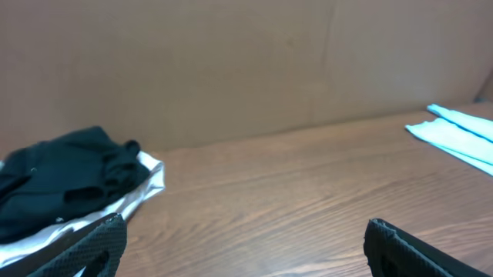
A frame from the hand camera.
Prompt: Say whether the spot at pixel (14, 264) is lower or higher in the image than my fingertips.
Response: lower

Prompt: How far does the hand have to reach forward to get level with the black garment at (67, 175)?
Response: approx. 22.3cm

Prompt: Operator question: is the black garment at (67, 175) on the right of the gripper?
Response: nope

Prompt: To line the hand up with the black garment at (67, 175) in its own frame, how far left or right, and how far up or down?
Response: 25.7cm left; 13.1cm down

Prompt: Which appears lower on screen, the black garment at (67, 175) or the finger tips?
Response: the finger tips

